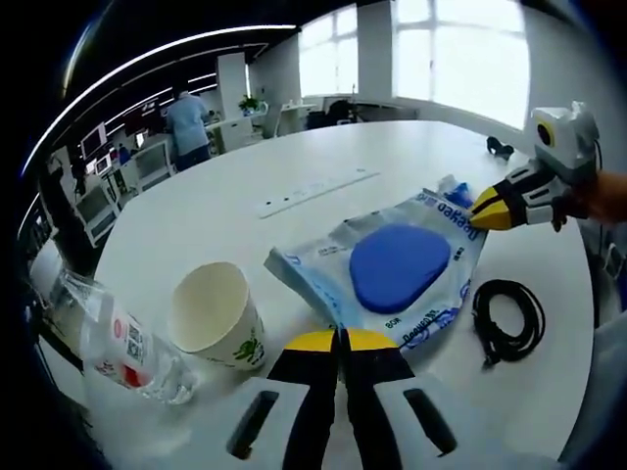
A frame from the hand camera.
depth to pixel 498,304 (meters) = 0.182
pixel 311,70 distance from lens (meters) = 3.094
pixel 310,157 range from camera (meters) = 0.562
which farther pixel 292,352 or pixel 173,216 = pixel 173,216
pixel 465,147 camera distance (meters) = 0.740
